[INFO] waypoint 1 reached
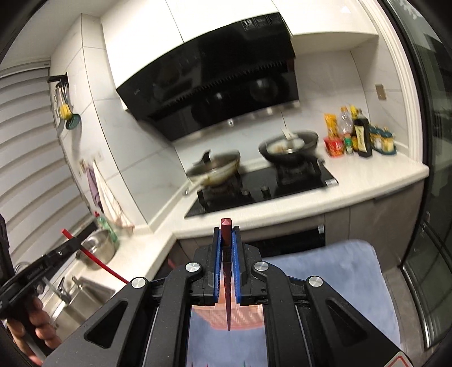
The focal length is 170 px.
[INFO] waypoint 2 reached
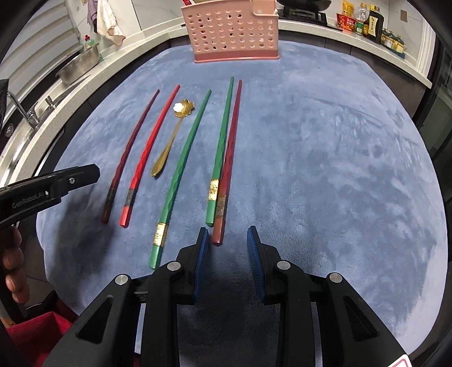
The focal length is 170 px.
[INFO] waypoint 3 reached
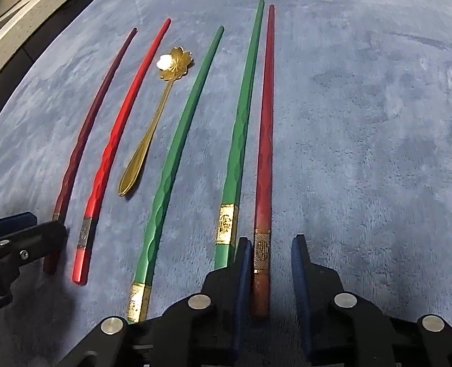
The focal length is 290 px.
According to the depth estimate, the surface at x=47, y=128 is 228mm from the camera.
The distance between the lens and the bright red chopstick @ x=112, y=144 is 182mm.
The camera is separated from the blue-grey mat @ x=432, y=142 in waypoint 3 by 124mm.
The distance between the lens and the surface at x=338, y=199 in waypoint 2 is 130mm.
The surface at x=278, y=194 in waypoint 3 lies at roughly 138mm from the camera.
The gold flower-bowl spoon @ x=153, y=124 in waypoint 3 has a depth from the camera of 185mm.
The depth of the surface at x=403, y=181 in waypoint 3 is 121mm.
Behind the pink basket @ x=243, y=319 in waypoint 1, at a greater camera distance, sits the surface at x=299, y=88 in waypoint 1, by 592mm.
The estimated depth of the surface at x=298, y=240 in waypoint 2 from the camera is 121mm.
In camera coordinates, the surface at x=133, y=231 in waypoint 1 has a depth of 864mm.
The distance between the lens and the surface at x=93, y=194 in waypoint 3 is 166mm.
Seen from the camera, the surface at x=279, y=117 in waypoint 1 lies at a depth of 1017mm.
